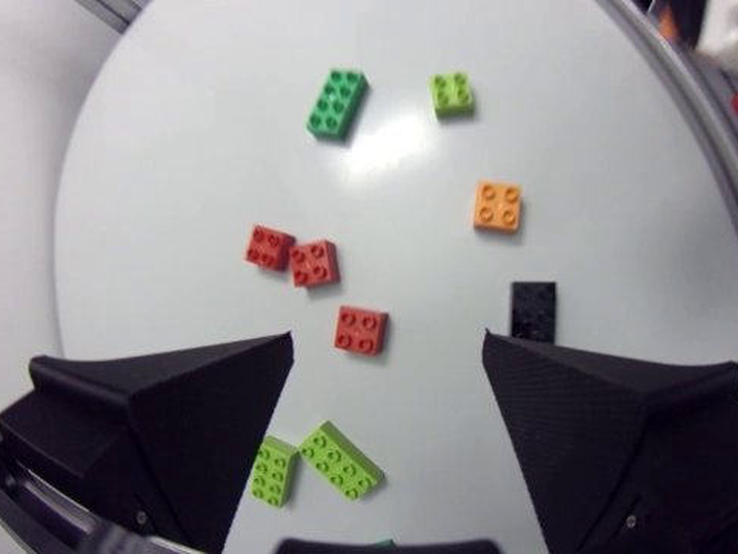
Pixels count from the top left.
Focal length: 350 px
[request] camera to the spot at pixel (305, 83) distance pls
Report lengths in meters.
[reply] Depth: 0.299 meters.
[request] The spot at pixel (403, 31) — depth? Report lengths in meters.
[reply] Somewhere near 0.275 meters.
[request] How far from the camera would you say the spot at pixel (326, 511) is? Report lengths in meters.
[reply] Its depth is about 0.263 meters.
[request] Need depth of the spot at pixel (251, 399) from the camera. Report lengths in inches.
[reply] Roughly 3.4 inches from the viewpoint.
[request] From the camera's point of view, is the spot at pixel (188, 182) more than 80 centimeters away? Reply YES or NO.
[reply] NO
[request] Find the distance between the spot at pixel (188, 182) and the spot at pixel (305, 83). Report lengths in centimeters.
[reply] Around 16.2 centimeters.
